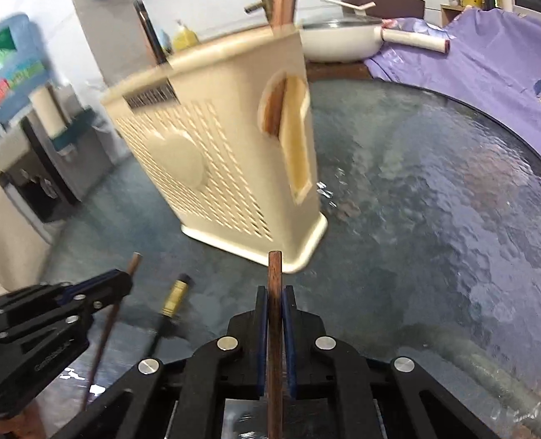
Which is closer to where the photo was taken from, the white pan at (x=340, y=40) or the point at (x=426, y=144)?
The point at (x=426, y=144).

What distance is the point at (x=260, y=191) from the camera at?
13.6 centimetres.

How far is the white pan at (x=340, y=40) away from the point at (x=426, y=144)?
43.1 centimetres.

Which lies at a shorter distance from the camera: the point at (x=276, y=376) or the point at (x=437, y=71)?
The point at (x=276, y=376).

